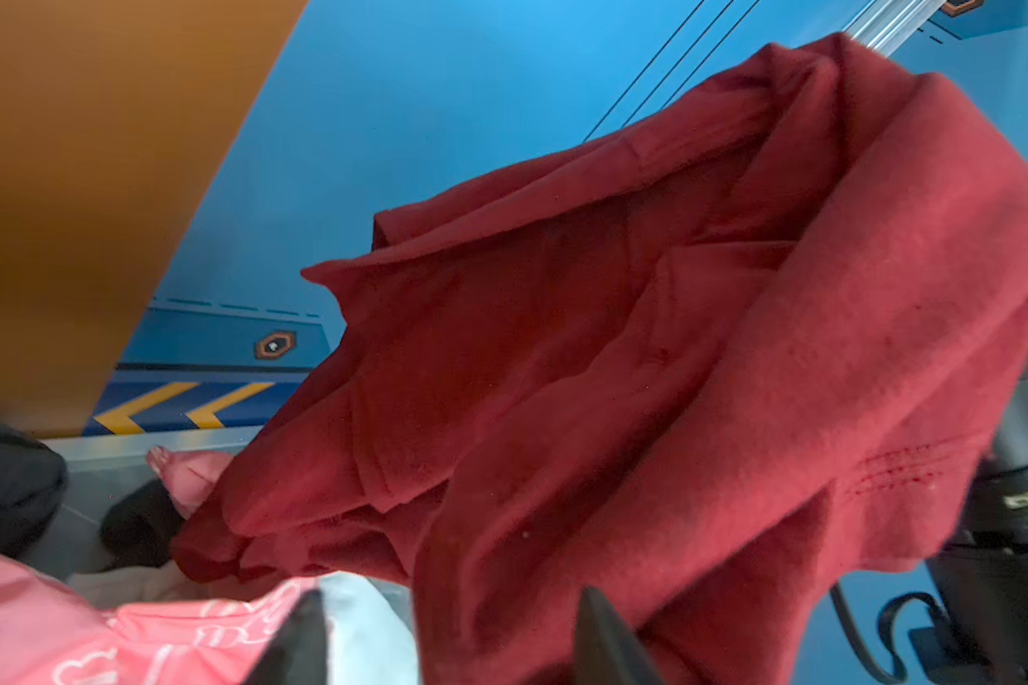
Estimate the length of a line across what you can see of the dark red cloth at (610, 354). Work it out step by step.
Actual size ≈ 26.5 cm
Edges: (382, 214), (932, 552)
Size in the image = √((932 − 382)² + (552 − 214)²) = 646 px
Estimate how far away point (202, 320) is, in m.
0.486
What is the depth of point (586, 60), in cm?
48.4
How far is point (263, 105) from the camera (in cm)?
36.7
